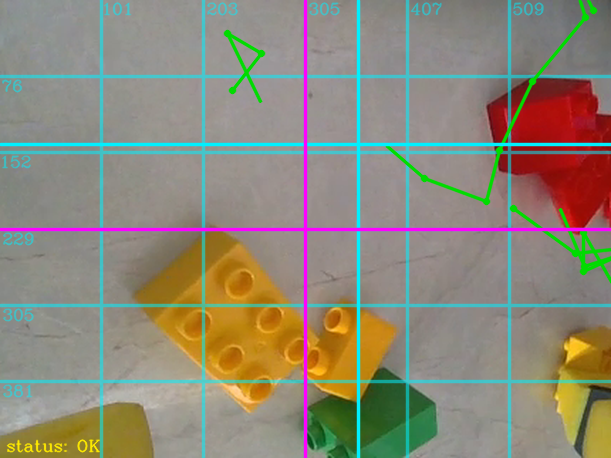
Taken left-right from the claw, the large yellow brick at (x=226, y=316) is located 4 cm to the left.
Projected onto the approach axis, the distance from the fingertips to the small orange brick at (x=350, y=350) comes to 9 cm.
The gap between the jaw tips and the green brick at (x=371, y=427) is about 11 cm.
